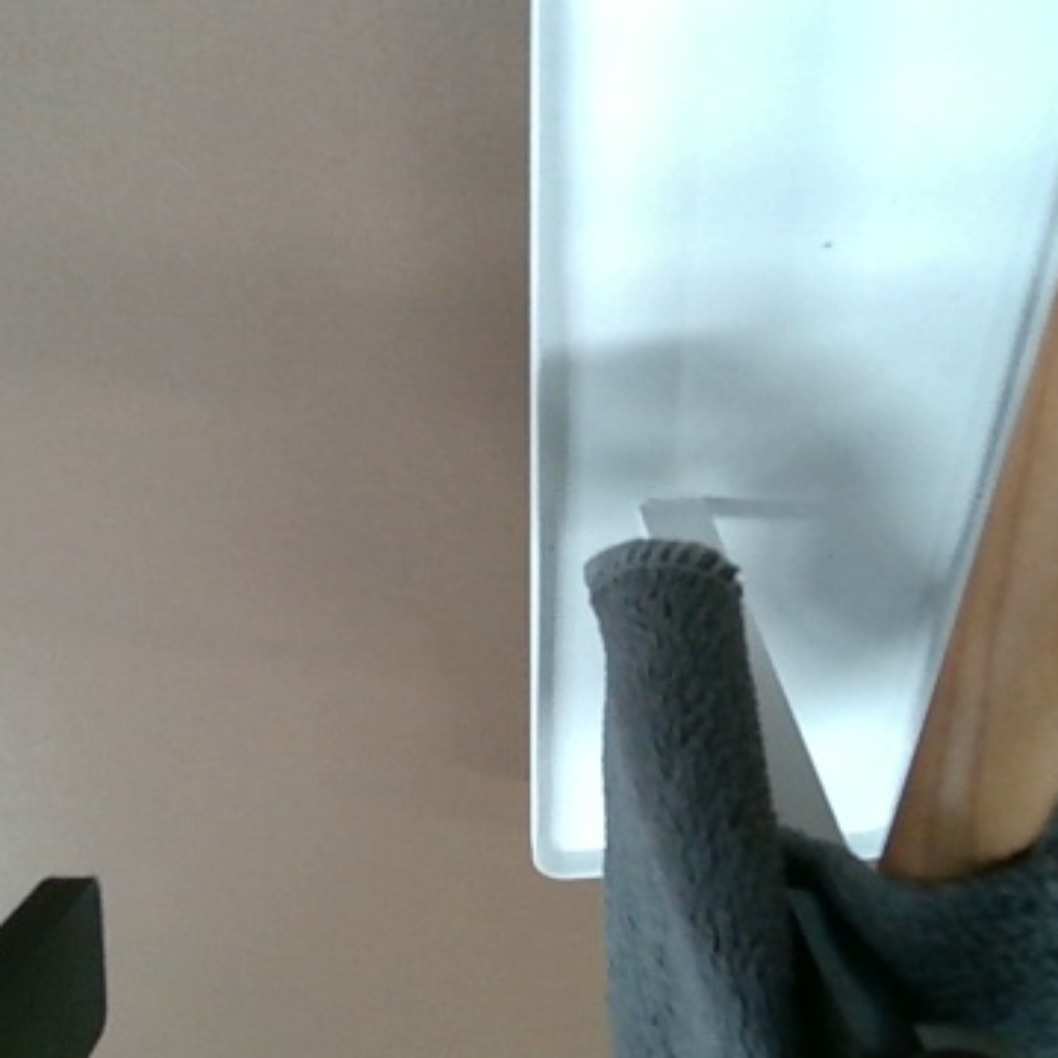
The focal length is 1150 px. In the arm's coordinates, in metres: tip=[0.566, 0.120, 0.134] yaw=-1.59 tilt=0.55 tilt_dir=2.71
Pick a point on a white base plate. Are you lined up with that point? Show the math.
White base plate: pixel (823, 125)
Where the gripper would land: (604, 471)
Error right in the picture ≈ 0.041 m
Error up in the picture ≈ 0.084 m
Picture right, in the arm's axes = (cos(yaw), sin(yaw)) = (cos(-1.59), sin(-1.59)) = (-0.019, -1.000)
Picture up, in the arm's axes = (-sin(yaw), cos(yaw)) = (1.000, -0.019)
Move = error right × picture right + error up × picture up = 0.041 × (-0.019, -1.000) + 0.084 × (1.000, -0.019) = (0.083, -0.043) m
New position = tip + move = (0.566, 0.120) + (0.083, -0.043) = (0.649, 0.077) m
Length of the move = √(0.083² + (-0.043)²) = 0.093 m
Lined up (within 0.02 m)? 0.093 ≥ 0.02, so no
